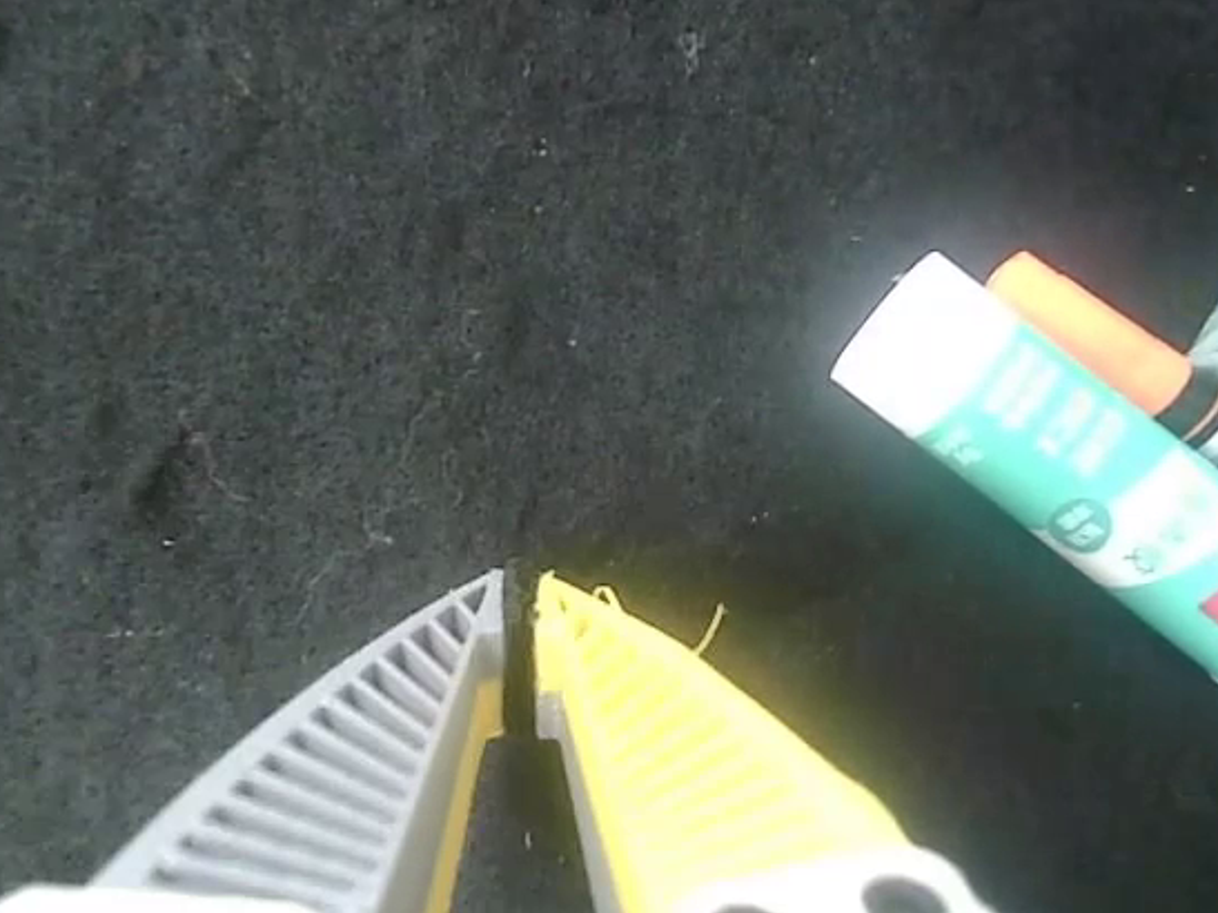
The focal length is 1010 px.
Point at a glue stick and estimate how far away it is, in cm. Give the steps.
Position in the image: (945, 361)
Edge pixels: (1091, 578), (1190, 452)
Size in pixels = √((1190 - 1091)² + (578 - 452)²) = 160 px
True size ≈ 1.9 cm
Depth = focal length · true size / size in pixels = 1010 · 1.9 / 160 = 12.0 cm
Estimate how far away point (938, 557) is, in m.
0.14
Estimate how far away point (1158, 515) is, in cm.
11.9
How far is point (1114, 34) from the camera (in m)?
0.14
